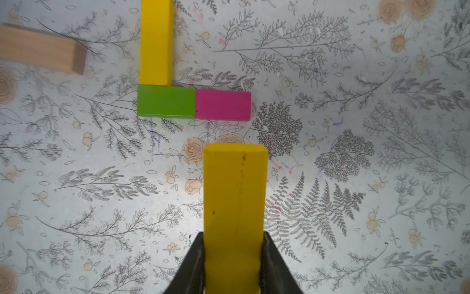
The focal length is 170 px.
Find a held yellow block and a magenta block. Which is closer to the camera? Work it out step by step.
Held yellow block: pixel (235, 190), depth ≈ 7.5 cm
Magenta block: pixel (223, 106), depth ≈ 17.6 cm
Comparison: 7.5 < 17.6
Closer: held yellow block
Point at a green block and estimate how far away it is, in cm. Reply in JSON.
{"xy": [166, 101], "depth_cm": 17.3}
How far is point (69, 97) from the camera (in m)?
0.182
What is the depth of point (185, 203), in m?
0.191
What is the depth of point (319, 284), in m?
0.201
